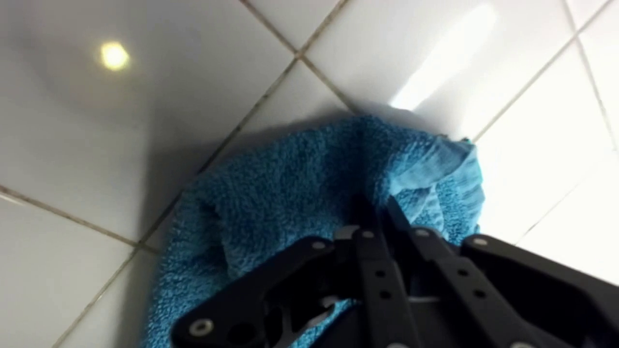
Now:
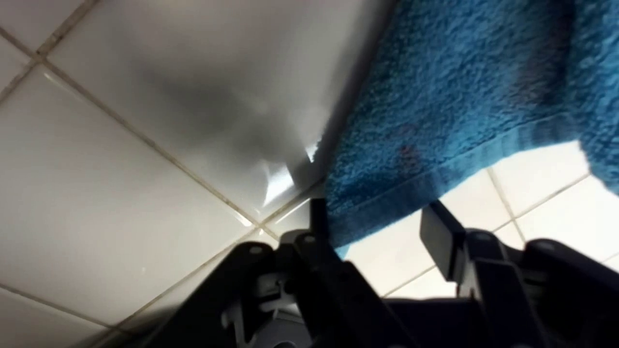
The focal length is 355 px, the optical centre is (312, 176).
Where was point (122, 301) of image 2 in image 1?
out of view
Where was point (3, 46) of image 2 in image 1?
[117, 245]
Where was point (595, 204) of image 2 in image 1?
[565, 230]
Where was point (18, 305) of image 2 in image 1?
out of view
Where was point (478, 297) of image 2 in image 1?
on the gripper
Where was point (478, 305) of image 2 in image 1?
on the gripper
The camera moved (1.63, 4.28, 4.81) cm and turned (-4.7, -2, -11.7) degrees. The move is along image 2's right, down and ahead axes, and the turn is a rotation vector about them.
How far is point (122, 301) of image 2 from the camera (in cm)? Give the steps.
Match in image 1: out of view, so can't triangulate
Depth ≈ 20.0 cm
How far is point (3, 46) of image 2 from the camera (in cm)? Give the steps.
Match in image 1: (117, 245)
Lens distortion: small
With the camera's turn undone = (117, 245) rotated by (4.7, 2, 11.7) degrees = (128, 176)
Disparity in y = 176 - 46 = 130 px
Pixels from centre = 176 - 176 = 0 px
Depth = (focal length · move down - pixels from centre · move ahead) / disparity = (355 · 4.28 - 0 · 4.81) / 130 = (1519.4 - 0) / 130 = 1519.4 / 130 = 11.7 cm
